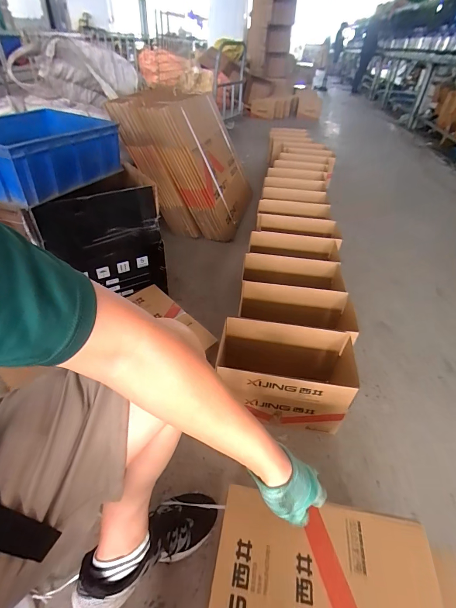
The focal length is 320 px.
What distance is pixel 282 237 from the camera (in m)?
1.29

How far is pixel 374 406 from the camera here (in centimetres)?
94.0

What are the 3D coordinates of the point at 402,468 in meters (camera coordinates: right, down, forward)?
(0.445, 0.419, 0.806)

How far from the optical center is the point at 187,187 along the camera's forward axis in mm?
1514

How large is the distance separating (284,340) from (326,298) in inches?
8.79

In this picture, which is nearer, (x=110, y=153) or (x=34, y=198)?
(x=34, y=198)

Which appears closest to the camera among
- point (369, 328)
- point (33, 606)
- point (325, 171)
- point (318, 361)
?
point (33, 606)

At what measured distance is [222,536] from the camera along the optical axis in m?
0.47

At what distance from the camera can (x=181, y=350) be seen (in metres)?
0.35

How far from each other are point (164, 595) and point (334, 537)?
0.36m

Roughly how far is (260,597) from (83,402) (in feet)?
1.15

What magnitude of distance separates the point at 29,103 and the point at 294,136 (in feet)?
5.62

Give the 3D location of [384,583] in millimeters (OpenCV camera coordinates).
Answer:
(217, 388, 440)

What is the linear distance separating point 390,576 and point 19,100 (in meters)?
1.96

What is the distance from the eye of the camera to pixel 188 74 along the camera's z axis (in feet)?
5.97

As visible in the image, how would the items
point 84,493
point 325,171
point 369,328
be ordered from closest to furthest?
point 84,493, point 369,328, point 325,171

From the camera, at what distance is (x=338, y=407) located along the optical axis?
77.7cm

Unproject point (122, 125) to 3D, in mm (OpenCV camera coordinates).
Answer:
(-455, -768, 1360)

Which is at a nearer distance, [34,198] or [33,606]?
[33,606]

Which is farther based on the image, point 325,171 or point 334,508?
point 325,171

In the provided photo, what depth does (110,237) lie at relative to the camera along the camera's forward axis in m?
0.96

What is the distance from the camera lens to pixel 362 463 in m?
0.81

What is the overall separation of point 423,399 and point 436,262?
92.8 centimetres
